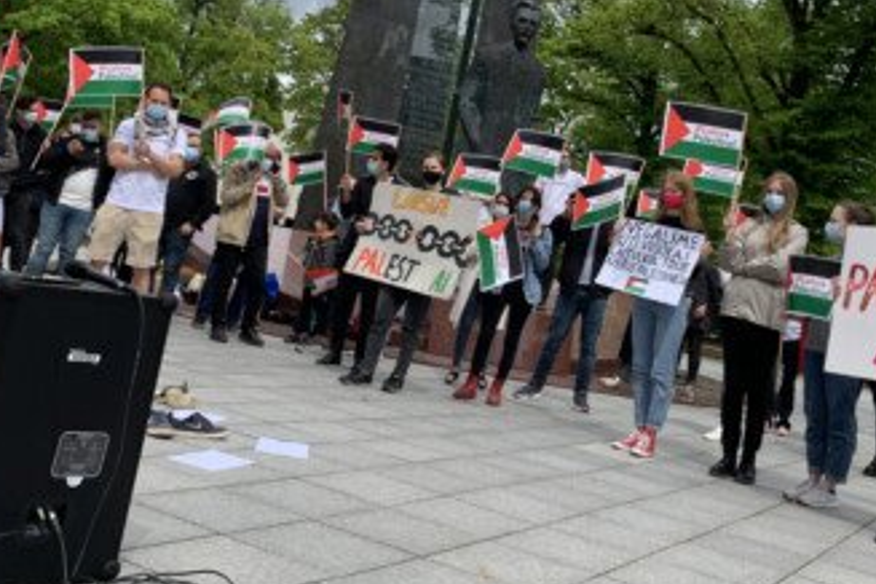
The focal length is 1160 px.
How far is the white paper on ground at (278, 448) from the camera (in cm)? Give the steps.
Edges: (255, 444), (308, 453)
True size ≈ 30.3 cm
Size in the image = √((308 - 255)² + (453 - 444)²) = 54 px
Distance = focal length × true size / size in the image = 1160 × 30.3 / 54 = 650.9 cm
